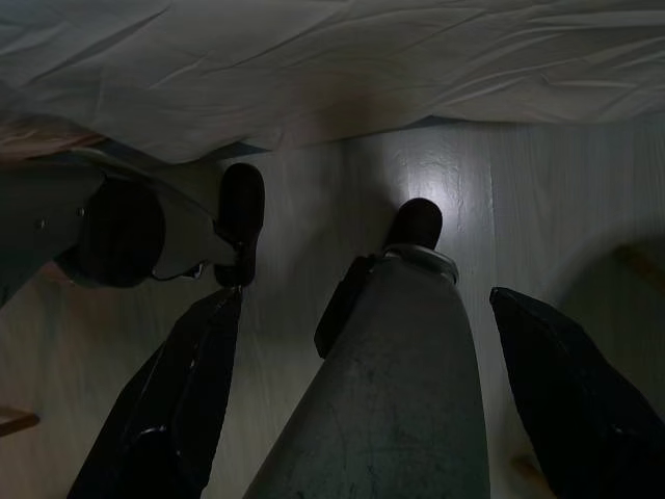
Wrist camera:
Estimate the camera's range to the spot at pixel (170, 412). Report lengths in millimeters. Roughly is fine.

69

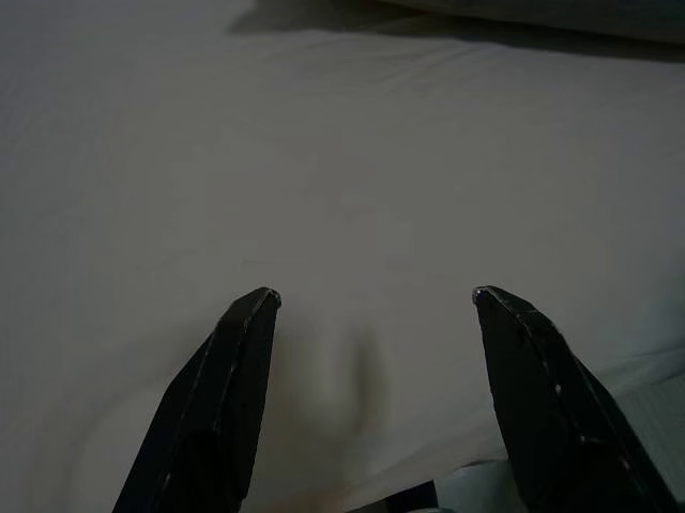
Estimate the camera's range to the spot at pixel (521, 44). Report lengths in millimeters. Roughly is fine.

327

